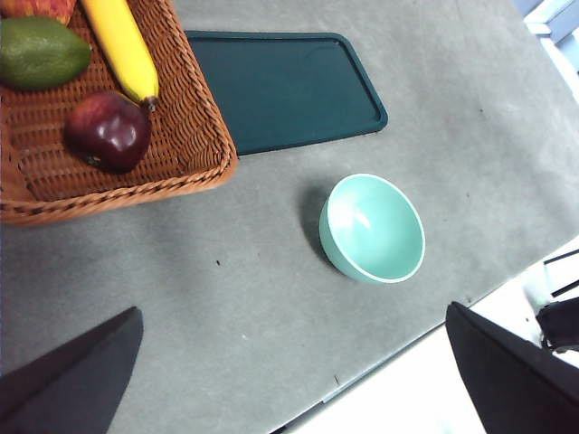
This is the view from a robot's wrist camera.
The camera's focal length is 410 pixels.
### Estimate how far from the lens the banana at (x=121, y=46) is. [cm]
About 37.8 centimetres from the camera.

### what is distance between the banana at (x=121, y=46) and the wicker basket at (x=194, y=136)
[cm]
approx 10.3 centimetres

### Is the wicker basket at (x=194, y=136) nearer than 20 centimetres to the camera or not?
no

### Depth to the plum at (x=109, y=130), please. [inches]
About 12.7 inches from the camera.

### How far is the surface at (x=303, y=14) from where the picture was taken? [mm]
Maybe 595 millimetres.

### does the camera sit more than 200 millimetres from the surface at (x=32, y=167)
yes

